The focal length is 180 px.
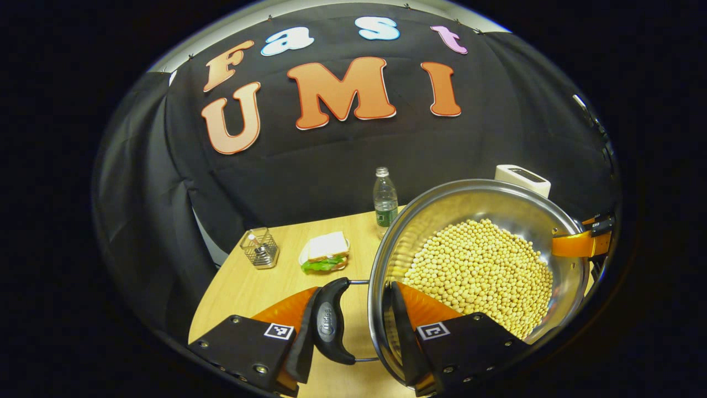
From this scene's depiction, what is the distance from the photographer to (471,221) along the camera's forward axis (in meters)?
0.187

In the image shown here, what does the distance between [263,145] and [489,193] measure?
0.628 meters

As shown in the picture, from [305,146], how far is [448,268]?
550mm

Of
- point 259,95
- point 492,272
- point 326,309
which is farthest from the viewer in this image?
point 259,95

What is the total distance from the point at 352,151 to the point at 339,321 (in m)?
0.559

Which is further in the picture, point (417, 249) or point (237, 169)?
point (237, 169)

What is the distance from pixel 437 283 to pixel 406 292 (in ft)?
0.197

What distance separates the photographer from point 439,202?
0.564 feet

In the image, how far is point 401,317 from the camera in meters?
0.075

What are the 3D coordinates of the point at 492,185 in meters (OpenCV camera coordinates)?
(0.168, -0.023, 0.162)

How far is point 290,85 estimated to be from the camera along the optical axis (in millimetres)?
410

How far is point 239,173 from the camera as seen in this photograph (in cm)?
56.5

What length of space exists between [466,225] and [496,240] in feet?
0.158

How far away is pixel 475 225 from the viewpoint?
0.603ft

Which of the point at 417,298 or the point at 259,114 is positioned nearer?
the point at 417,298

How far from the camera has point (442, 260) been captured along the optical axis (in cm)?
16.1

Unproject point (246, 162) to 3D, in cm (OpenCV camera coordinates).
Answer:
(-38.8, -16.7, 54.7)

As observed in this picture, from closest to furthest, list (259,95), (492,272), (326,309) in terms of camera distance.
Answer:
(326,309) → (492,272) → (259,95)

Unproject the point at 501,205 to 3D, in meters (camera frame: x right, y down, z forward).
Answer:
(0.189, 0.005, 0.166)

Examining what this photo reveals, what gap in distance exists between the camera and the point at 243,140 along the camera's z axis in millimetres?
498

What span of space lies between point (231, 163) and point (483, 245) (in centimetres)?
75.2

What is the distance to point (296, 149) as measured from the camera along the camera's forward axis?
0.548m

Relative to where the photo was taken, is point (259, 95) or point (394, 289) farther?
point (259, 95)
